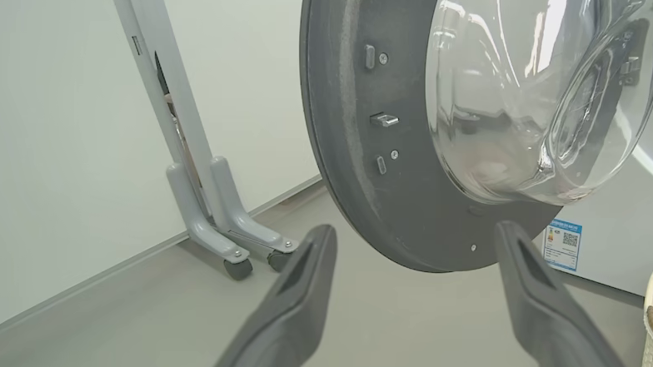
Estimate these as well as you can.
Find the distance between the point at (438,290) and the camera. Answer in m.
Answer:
Approx. 0.650 metres.
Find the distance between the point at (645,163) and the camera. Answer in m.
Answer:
Approx. 0.538 metres.
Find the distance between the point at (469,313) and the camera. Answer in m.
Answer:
Approx. 0.607 metres.
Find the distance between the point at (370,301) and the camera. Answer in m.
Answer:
Approx. 0.645 metres.
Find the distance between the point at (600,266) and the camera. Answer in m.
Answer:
Approx. 0.651 metres.
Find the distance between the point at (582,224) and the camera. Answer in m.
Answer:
Approx. 0.649 metres.
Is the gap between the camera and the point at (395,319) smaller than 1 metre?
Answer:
Yes.
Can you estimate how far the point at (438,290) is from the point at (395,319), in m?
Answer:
Approx. 0.092 metres.
